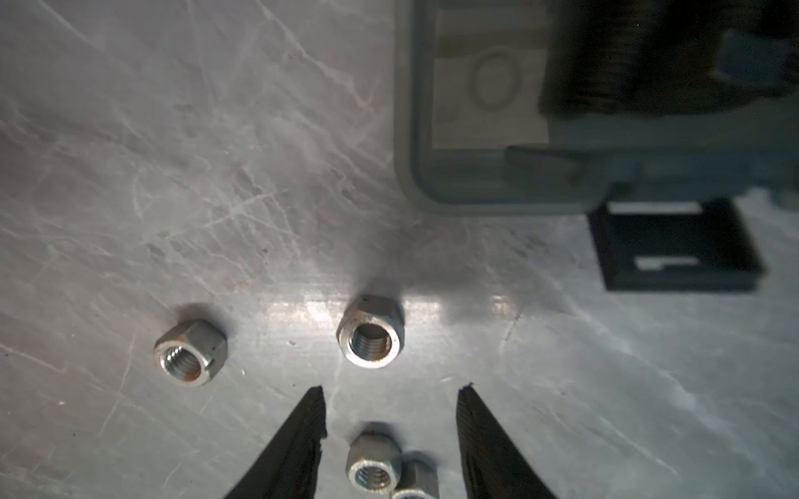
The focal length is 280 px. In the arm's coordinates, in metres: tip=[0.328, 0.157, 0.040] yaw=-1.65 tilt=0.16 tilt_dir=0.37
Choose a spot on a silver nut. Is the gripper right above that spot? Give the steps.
Silver nut: at (373, 458)
Where the gripper would land: (396, 366)
Error right in the picture ~ -0.011 m
Error up in the picture ~ -0.051 m
Picture right, in the arm's axes = (cos(yaw), sin(yaw)) = (cos(-1.65), sin(-1.65)) = (-0.079, -0.997)
Picture up, in the arm's axes = (-sin(yaw), cos(yaw)) = (0.997, -0.079)
Move = error right * picture right + error up * picture up = -0.011 * (-0.079, -0.997) + (-0.051) * (0.997, -0.079) = (-0.050, 0.015) m
Target = tip + move = (0.328, 0.157) + (-0.050, 0.015) = (0.278, 0.172) m
Distance to move = sqrt((-0.050)**2 + 0.015**2) = 0.052 m
Lined up (within 0.02 m)? 0.052 >= 0.02, so no
